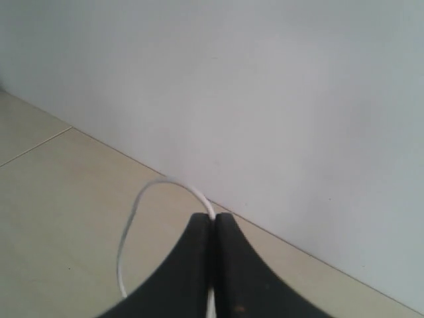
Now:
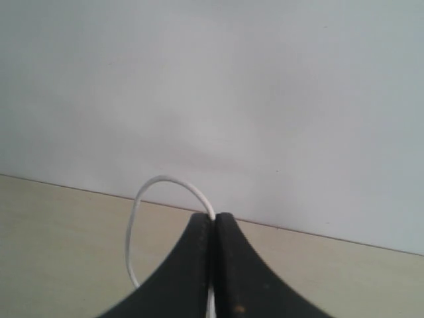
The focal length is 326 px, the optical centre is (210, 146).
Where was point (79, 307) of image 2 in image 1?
[114, 262]
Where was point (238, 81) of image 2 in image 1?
[324, 104]
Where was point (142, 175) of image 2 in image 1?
[200, 167]
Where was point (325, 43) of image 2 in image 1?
[422, 90]
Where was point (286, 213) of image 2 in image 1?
[326, 245]
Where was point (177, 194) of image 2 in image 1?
[226, 194]
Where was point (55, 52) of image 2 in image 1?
[170, 37]
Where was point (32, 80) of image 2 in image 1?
[140, 56]
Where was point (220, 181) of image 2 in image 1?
[272, 194]
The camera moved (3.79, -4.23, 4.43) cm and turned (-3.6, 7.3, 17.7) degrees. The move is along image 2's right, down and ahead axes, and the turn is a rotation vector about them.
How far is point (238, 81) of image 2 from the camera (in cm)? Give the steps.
In image 1: (324, 104)
Lens distortion: small
Without the rotation = (324, 104) rotated by (3.6, -7.3, -17.7) degrees = (260, 59)
Disparity in x = 260 - 238 = 22 px
Pixels from centre = 260 - 210 = 50 px
Depth = (focal length × move right - pixels from centre × move ahead) / disparity = (326 × 3.79 - 50 × 4.43) / 22 = (1235.54 - 221.5) / 22 = 1014.04 / 22 = 46.1 cm
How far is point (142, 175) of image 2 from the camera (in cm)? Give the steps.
In image 1: (200, 167)
Lens distortion: small
Without the rotation = (200, 167) rotated by (3.6, -7.3, -17.7) degrees = (163, 155)
Disparity in x = 163 - 142 = 21 px
Pixels from centre = 163 - 210 = -47 px
Depth = (focal length × move right - pixels from centre × move ahead) / disparity = (326 × 3.79 - (-47) × 4.43) / 21 = (1235.54 - (-208.21)) / 21 = 1443.75 / 21 = 68.8 cm
